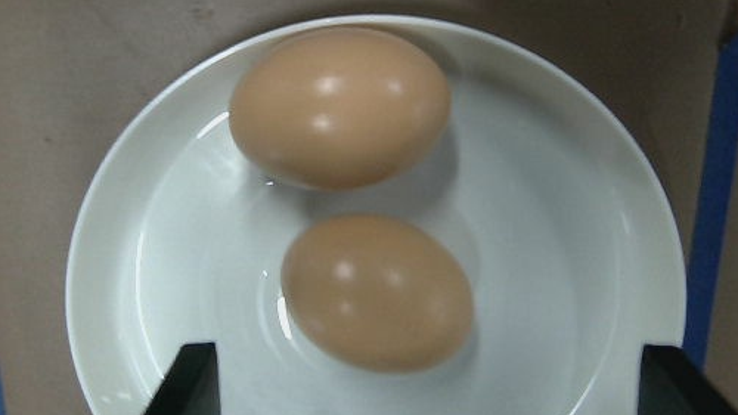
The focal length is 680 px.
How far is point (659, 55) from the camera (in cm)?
20.0
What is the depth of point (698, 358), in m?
0.226
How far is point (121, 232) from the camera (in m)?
0.206
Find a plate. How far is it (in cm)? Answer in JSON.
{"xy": [574, 226], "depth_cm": 20.7}
